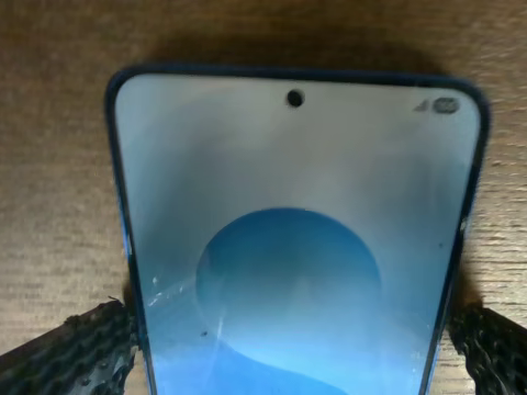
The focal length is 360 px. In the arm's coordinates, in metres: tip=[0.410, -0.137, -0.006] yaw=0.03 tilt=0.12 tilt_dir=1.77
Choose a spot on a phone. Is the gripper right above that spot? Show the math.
Phone: at (296, 173)
Going straight down, the gripper lands at: (301, 324)
Offset right in the picture: about -0.001 m
Offset up in the picture: about 0.044 m
Picture right, in the arm's axes = (cos(yaw), sin(yaw)) = (cos(0.03), sin(0.03)) = (1.000, 0.030)
Picture up, in the arm's axes = (-sin(yaw), cos(yaw)) = (-0.030, 1.000)
Move = offset right * picture right + offset up * picture up = -0.001 * (1.000, 0.030) + 0.044 * (-0.030, 1.000) = (-0.002, 0.044) m
Goal = tip + move = (0.410, -0.137) + (-0.002, 0.044) = (0.408, -0.093) m
Distance to move = sqrt((-0.002)^2 + 0.044^2) = 0.044 m
Lined up (within 0.02 m)? 0.044 >= 0.02, so no
